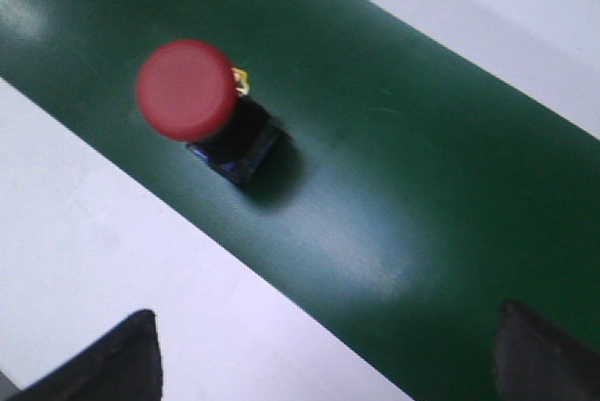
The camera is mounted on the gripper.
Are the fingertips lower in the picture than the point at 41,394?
No.
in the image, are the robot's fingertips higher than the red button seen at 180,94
No.
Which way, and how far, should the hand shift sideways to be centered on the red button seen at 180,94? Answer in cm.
4.4 cm to the left.
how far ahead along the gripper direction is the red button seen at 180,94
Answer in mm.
Approx. 48 mm.
